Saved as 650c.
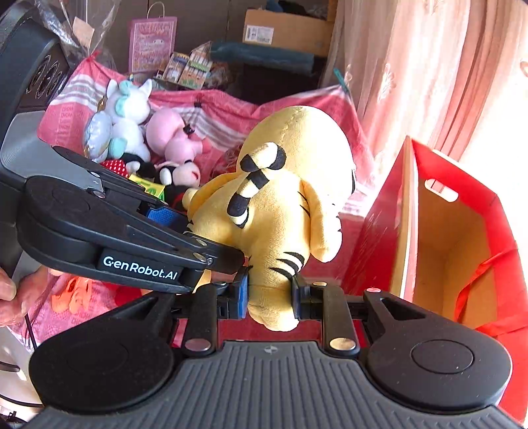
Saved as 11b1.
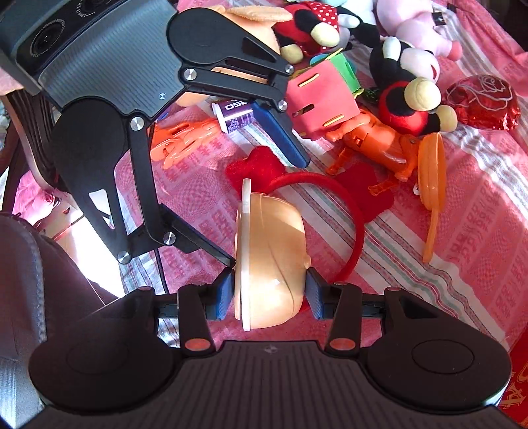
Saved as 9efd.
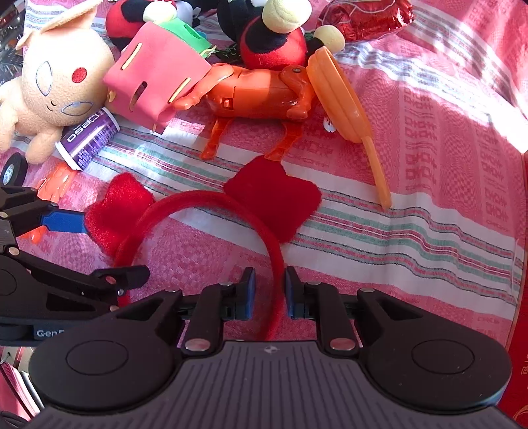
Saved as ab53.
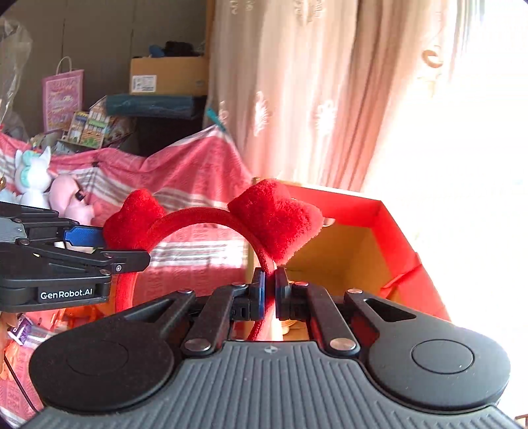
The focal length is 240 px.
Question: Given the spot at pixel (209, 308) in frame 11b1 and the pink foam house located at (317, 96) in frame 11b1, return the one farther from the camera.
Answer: I think the pink foam house located at (317, 96) in frame 11b1.

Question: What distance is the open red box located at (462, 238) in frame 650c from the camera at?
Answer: It's 0.443 m away.

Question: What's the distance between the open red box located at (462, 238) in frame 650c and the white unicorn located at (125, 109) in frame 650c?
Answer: Roughly 0.878 m.

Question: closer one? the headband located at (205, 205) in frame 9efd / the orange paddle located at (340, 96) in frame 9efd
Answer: Going with the orange paddle.

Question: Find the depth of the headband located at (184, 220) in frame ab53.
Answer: Approximately 0.168 m.

